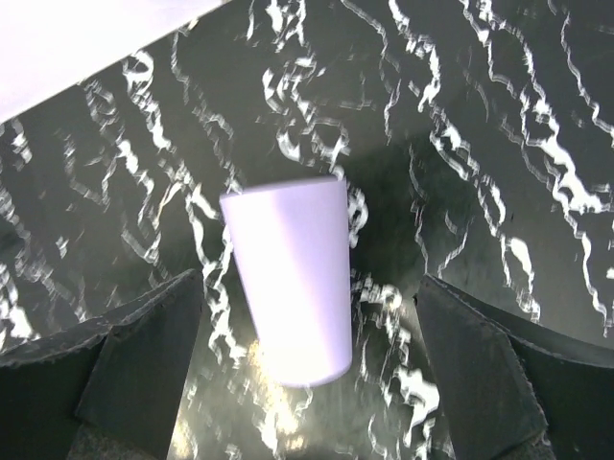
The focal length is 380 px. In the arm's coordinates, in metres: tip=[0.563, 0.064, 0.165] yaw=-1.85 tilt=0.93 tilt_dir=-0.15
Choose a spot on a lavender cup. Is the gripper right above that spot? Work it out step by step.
Lavender cup: pixel (288, 288)
Where the gripper would land: (331, 272)
Gap right in the picture ≈ -0.025 m
Gap up in the picture ≈ -0.009 m
Picture right, in the arm's axes = (cos(yaw), sin(yaw)) = (cos(-1.85), sin(-1.85)) = (-0.276, -0.961)
Picture up, in the arm's axes = (-sin(yaw), cos(yaw)) = (0.961, -0.276)
Move = gap right × picture right + gap up × picture up = -0.025 × (-0.276, -0.961) + (-0.009) × (0.961, -0.276) = (-0.002, 0.027) m
New position = tip + move = (0.563, 0.064) + (-0.002, 0.027) = (0.561, 0.091) m
Length of the move = √((-0.002)² + 0.027²) = 0.027 m
Lined up (within 0.02 m)? 0.027 ≥ 0.02, so no
